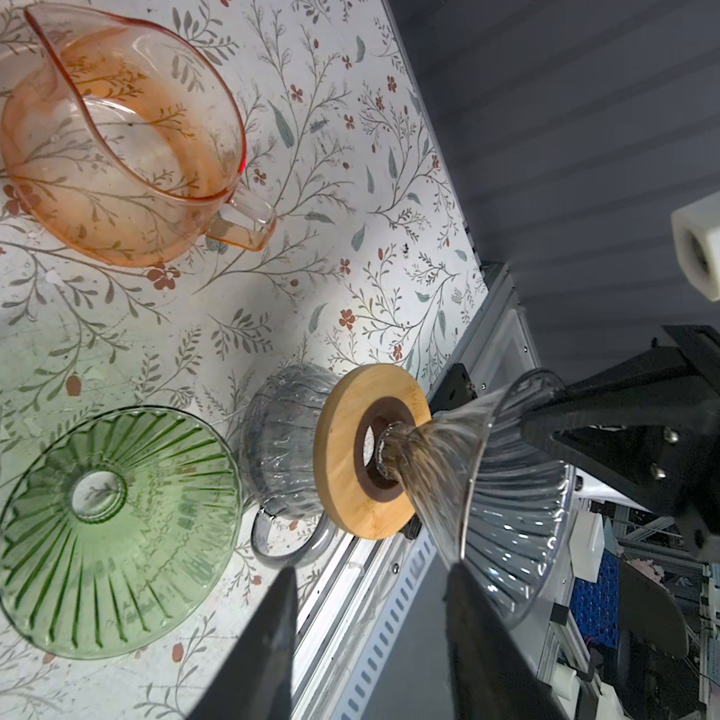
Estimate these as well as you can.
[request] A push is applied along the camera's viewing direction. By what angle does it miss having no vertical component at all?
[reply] 45°
